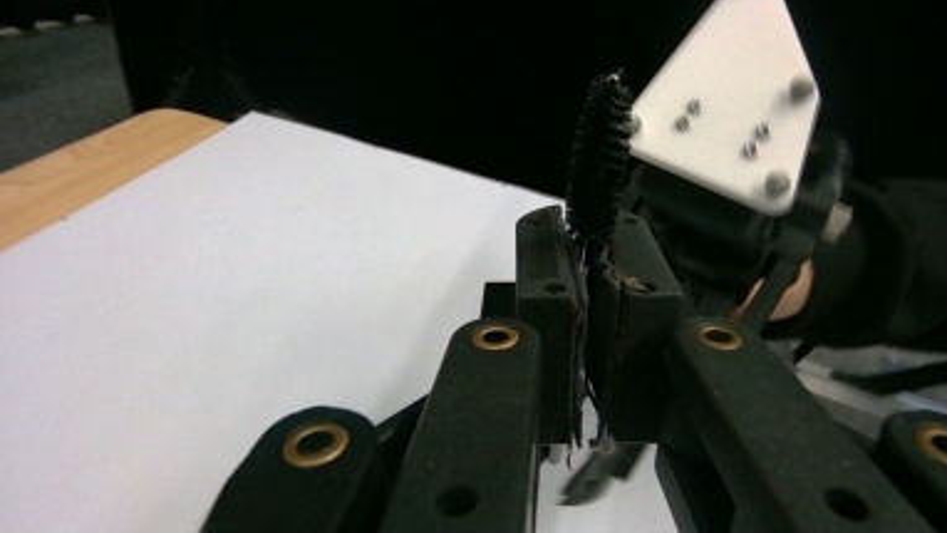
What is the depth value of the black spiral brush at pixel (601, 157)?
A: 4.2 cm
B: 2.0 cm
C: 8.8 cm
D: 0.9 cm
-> C
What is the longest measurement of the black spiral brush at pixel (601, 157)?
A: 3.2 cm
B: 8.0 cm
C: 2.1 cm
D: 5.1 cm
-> A
